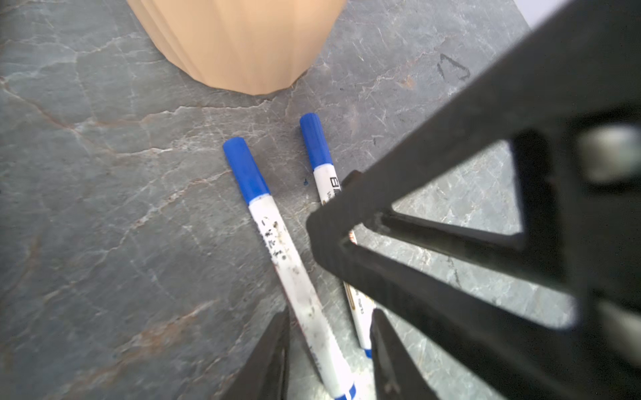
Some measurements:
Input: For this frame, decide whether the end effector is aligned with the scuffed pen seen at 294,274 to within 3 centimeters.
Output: Yep.
